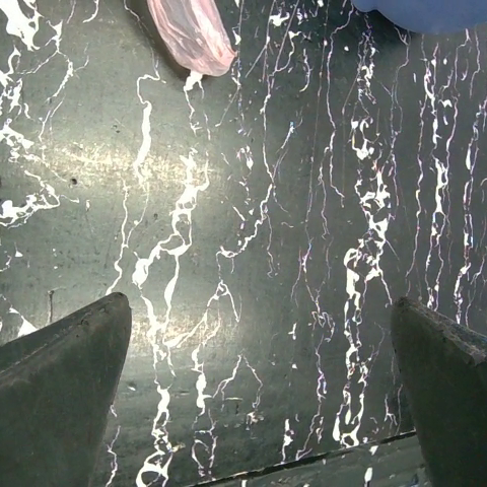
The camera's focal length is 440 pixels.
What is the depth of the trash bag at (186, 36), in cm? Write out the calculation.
Real size ≈ 4.4 cm
Endpoints: (166, 45), (221, 22)
Apparent size = sqrt((221 - 166)^2 + (45 - 22)^2) = 60 px
Distance from the camera = focal length * real size / apparent size = 440 * 4.4 / 60 = 32.3 cm
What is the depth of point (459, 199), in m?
0.55
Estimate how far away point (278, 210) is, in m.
0.40
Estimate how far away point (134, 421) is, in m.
0.35
